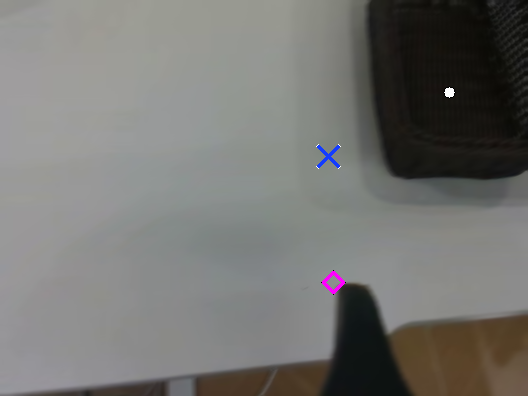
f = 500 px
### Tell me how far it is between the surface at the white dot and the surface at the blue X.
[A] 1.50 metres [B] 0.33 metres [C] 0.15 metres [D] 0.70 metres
[C] 0.15 metres

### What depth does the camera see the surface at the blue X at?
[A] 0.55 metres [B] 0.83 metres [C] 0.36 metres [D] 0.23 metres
[A] 0.55 metres

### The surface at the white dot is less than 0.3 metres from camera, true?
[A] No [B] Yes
[A] No

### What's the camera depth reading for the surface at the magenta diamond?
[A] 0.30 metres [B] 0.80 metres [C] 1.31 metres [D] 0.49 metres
[D] 0.49 metres

